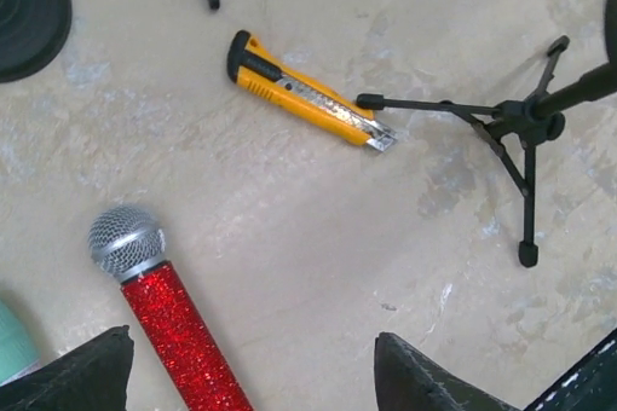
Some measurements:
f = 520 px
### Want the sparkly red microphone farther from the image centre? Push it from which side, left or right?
right

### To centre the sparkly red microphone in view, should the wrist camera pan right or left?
left

